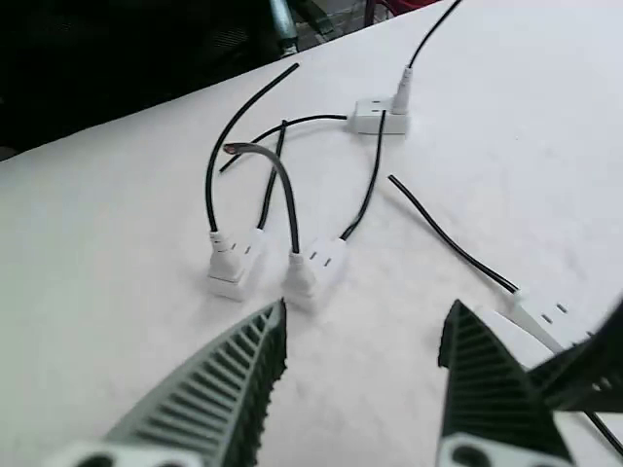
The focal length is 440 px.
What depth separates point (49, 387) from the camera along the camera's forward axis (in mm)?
315

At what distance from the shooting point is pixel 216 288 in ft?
1.079

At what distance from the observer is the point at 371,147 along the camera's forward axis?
1.262 ft

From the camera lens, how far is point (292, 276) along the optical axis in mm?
301

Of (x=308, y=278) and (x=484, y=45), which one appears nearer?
(x=308, y=278)

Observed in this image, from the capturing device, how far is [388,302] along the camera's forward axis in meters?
0.297

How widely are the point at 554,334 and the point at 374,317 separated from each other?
0.349 feet

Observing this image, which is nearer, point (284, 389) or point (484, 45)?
point (284, 389)

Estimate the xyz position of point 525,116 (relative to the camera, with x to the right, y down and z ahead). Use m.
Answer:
(0.175, -0.099, 0.364)

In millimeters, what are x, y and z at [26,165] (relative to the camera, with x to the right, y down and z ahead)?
(-317, -78, 490)

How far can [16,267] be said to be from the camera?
39.7cm

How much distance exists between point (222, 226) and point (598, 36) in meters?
0.381

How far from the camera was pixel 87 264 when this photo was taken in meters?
0.380

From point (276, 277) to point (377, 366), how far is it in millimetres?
98

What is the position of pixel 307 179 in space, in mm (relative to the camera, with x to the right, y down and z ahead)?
(-4, -49, 377)

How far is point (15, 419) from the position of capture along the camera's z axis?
0.306 metres

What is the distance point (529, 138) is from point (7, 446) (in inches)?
17.35

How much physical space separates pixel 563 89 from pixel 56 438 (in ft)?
1.534

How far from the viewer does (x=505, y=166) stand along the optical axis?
13.33 inches

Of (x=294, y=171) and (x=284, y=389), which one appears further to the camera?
(x=294, y=171)

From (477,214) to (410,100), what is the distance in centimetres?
14.2
